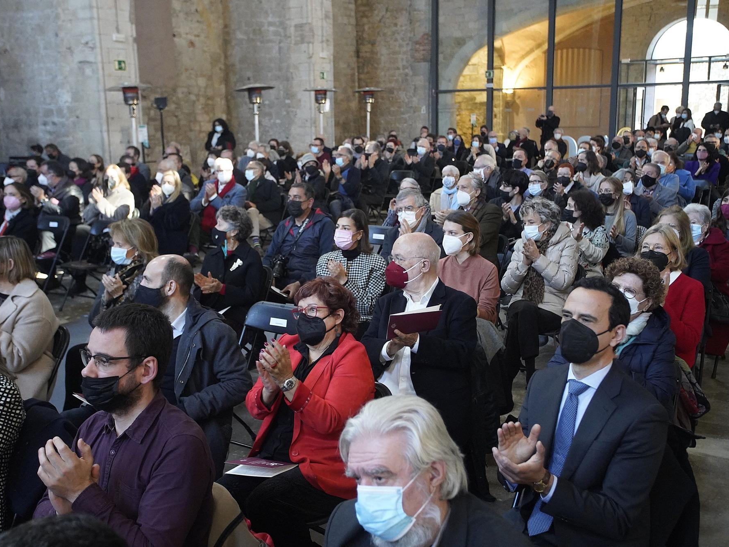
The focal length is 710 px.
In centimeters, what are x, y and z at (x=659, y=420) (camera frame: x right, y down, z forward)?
(87, 43, 210)

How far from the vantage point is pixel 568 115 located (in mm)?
18933

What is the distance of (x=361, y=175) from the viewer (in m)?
11.0

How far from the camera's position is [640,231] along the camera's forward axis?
6089mm

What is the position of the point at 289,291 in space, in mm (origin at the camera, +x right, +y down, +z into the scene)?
(-540, 131, 5143)

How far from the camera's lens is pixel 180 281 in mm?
3341

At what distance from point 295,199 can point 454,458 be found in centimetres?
426

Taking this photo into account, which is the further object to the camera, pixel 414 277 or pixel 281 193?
pixel 281 193

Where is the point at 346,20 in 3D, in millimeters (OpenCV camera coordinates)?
(-504, -7062, 19971)

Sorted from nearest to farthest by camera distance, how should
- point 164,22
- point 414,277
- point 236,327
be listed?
point 414,277, point 236,327, point 164,22

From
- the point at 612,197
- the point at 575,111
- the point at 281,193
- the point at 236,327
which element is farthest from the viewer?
the point at 575,111

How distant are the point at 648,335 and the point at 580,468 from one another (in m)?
1.00

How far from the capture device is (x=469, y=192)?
603 cm

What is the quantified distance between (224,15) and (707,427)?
1590 centimetres

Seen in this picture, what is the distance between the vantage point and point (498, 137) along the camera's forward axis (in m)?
19.7

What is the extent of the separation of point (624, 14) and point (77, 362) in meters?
18.2

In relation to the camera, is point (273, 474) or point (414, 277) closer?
point (273, 474)

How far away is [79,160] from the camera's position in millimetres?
9843

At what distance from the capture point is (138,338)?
221 cm

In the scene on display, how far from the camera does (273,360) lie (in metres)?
2.52

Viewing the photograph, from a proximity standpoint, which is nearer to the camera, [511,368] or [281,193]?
[511,368]

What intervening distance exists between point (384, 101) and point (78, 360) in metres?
18.3

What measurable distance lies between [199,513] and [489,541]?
35.2 inches
